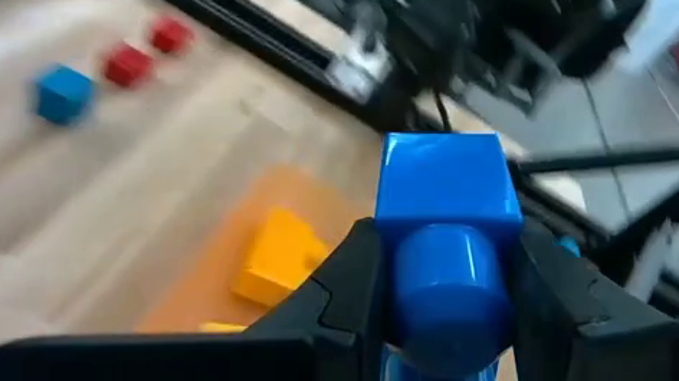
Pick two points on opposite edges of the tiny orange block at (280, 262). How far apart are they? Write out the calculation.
True size ≈ 6.9 cm
Edge pixels: (258, 301), (304, 222)
Size in pixels = √((304 - 258)² + (301 - 222)²) = 91 px
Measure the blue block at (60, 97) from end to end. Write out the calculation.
True size ≈ 4.3 cm
Edge pixels: (49, 121), (74, 71)
Size in pixels = √((74 - 49)² + (121 - 71)²) = 56 px
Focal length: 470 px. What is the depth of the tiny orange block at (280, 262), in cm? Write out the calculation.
Distance = focal length · true size / size in pixels = 470 · 6.9 / 91 = 35.6 cm
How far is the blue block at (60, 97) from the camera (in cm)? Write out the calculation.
Distance = focal length · true size / size in pixels = 470 · 4.3 / 56 = 36.1 cm
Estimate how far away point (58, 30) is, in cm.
42.0
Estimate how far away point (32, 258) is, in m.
0.288
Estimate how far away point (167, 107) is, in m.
0.430
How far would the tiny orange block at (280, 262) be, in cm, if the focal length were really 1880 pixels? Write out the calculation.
Distance = focal length · true size / size in pixels = 1880 · 6.9 / 91 = 142.5 cm
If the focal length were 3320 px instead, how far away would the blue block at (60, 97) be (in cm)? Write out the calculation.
Distance = focal length · true size / size in pixels = 3320 · 4.3 / 56 = 254.9 cm
